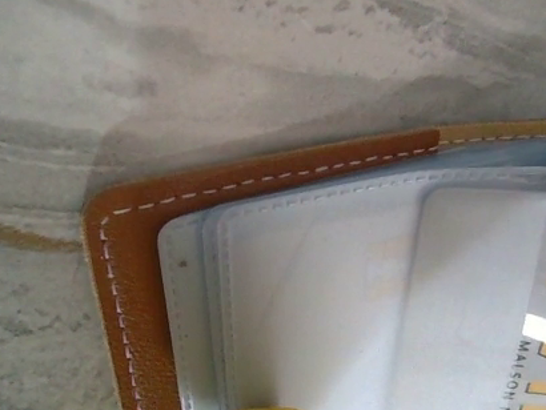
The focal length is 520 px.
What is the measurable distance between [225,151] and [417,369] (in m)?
0.055

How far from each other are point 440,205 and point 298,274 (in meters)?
0.025

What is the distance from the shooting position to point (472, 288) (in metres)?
0.088

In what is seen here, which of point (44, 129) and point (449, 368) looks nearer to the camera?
point (44, 129)

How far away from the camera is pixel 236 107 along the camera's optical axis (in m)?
0.074

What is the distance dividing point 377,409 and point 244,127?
0.060 meters

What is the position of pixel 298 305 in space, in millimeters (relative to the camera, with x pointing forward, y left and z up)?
(82, -4, -16)

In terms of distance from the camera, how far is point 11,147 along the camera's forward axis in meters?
0.061

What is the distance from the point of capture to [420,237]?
0.087 meters

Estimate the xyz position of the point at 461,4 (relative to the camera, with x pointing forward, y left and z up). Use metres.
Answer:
(0.089, -0.031, 0.033)

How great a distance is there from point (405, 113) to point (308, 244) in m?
0.030

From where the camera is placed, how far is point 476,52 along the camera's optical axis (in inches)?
3.73

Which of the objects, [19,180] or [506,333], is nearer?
[19,180]

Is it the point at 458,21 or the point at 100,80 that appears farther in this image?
the point at 458,21

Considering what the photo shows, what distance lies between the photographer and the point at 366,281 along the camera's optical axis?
8.6cm

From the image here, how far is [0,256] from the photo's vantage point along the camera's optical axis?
65 millimetres

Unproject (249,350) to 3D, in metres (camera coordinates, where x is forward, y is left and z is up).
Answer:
(0.081, 0.004, -0.023)

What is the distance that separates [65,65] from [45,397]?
0.049m

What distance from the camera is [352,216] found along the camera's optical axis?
8.1 cm

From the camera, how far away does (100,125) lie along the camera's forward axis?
0.065m

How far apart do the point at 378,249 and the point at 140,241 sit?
0.038 metres
